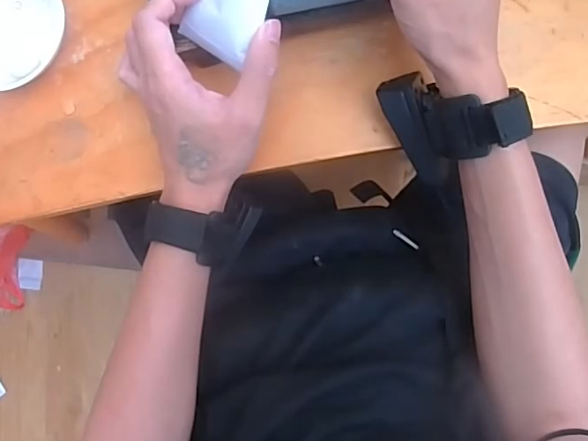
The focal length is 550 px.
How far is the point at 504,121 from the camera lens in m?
0.268

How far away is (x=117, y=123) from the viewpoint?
381 mm

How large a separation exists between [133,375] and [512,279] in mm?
235

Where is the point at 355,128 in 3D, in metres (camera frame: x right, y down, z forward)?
(0.042, -0.062, 0.366)

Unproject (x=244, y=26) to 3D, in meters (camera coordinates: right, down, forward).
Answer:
(-0.026, -0.111, 0.296)

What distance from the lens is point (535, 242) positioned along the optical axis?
0.287 metres

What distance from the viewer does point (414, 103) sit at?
1.044ft

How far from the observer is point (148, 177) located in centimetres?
37.8

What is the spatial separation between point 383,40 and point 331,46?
38 mm

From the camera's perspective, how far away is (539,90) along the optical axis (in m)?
0.358

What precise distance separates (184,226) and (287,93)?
0.120 m

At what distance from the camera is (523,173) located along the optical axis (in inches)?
11.20

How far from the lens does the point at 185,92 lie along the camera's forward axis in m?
0.299

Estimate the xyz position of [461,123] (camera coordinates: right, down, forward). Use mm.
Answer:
(91, -53, 282)

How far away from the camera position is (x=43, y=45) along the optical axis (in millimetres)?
373
